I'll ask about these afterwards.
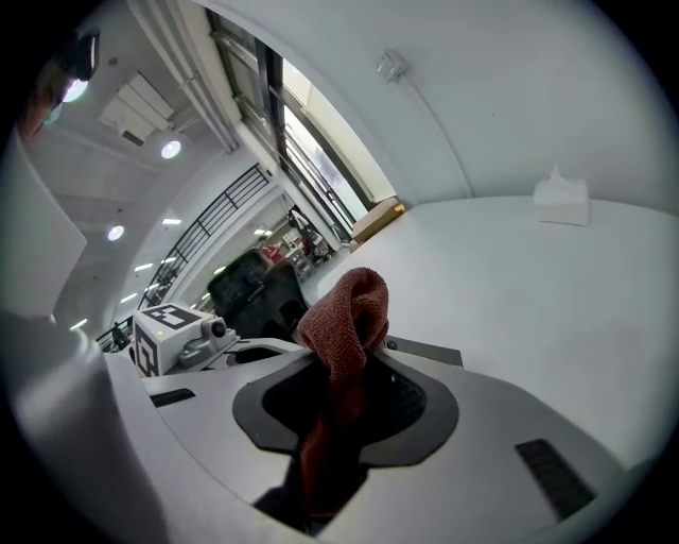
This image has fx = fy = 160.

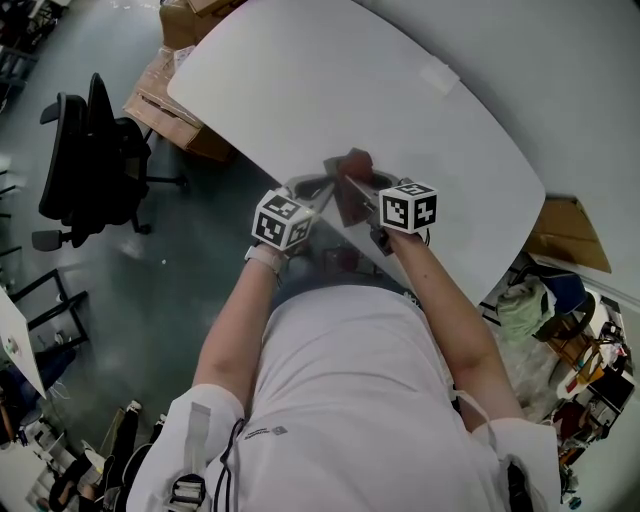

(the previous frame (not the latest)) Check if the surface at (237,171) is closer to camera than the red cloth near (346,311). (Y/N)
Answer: N
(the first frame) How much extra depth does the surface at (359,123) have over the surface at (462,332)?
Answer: about 39.5 centimeters
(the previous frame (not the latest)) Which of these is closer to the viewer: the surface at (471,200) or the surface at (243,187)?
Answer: the surface at (471,200)
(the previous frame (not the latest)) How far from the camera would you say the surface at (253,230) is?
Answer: about 404.8 centimeters
